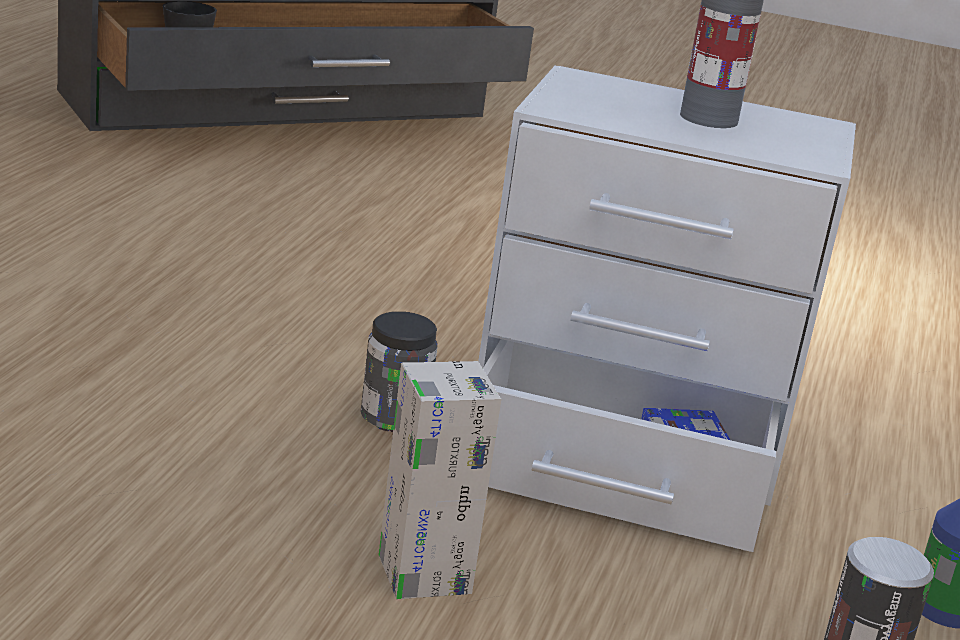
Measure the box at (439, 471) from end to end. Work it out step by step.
True size ≈ 21.4 cm
Endpoints: (425, 596), (453, 362)
Size in pixels = √((453 - 425)² + (596 - 362)²) = 236 px
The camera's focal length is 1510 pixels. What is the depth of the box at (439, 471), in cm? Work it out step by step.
Depth = focal length · true size / size in pixels = 1510 · 21.4 / 236 = 136.9 cm
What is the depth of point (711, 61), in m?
1.499
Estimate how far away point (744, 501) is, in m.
1.460
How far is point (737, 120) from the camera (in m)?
1.538
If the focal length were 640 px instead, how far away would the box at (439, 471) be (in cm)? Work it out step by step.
Depth = focal length · true size / size in pixels = 640 · 21.4 / 236 = 58.0 cm
